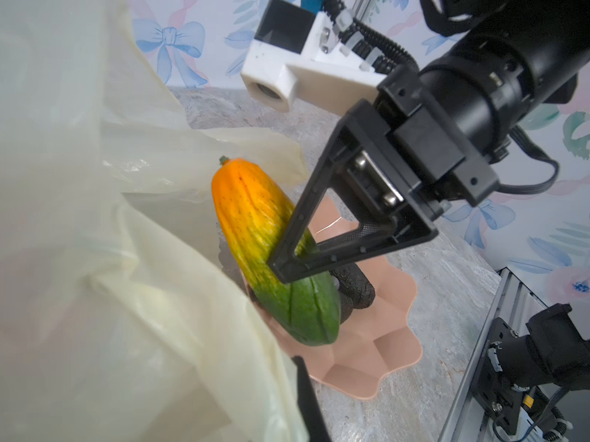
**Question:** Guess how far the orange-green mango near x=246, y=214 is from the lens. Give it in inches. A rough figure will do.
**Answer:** approximately 5in

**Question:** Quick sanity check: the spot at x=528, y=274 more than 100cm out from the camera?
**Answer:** no

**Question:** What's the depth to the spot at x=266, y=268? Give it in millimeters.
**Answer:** approximately 139mm

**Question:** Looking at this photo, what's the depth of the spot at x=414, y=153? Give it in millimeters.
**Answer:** approximately 105mm

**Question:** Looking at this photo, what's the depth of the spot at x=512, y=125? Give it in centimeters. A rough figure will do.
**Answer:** approximately 13cm

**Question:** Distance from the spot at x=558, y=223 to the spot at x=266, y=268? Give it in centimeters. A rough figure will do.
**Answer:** approximately 72cm

